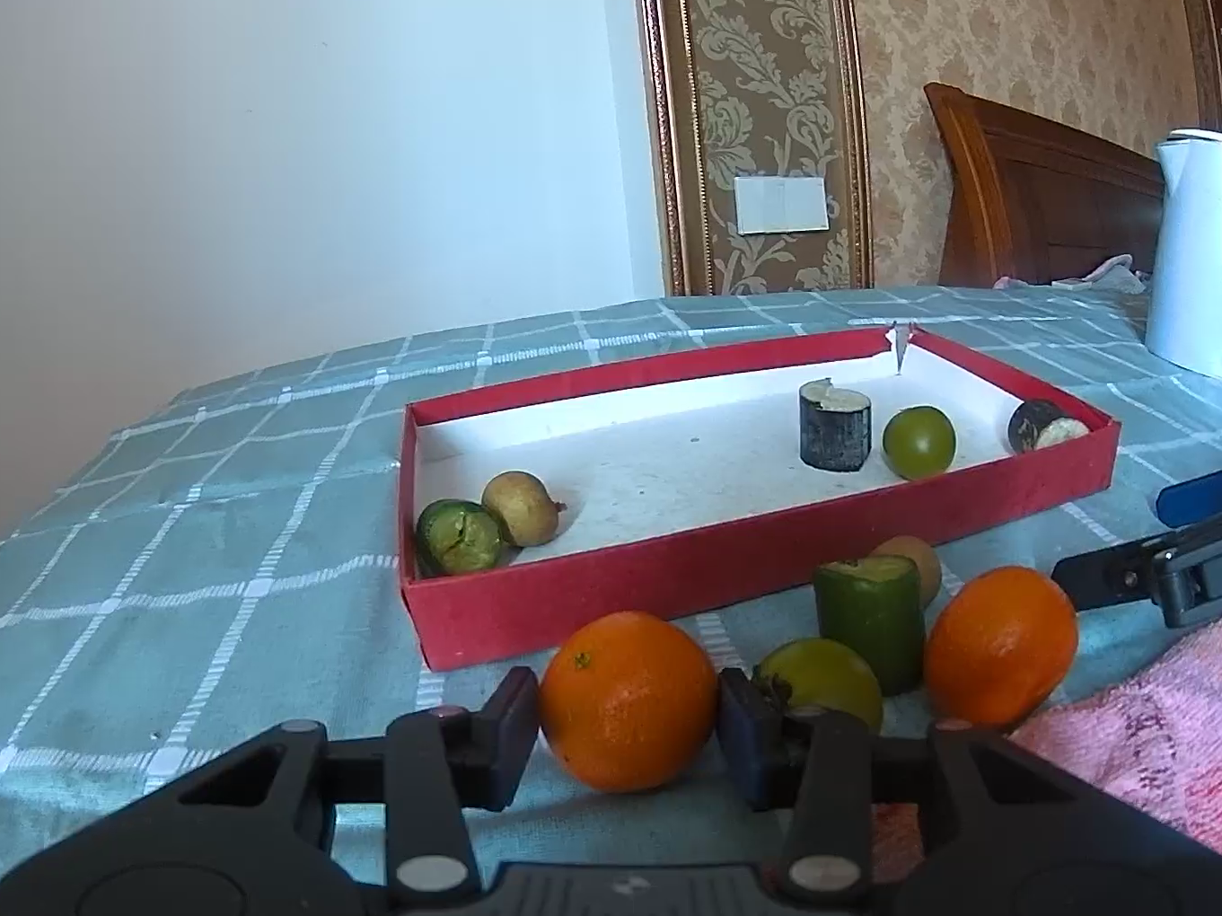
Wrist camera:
distance camera to the wooden headboard:
44.2 in
the kiwi at 514,496 measured width:
0.9 in
the kiwi at 514,496 maximum length:
1.3 in
viewer distance to the kiwi at 514,496:
9.7 in
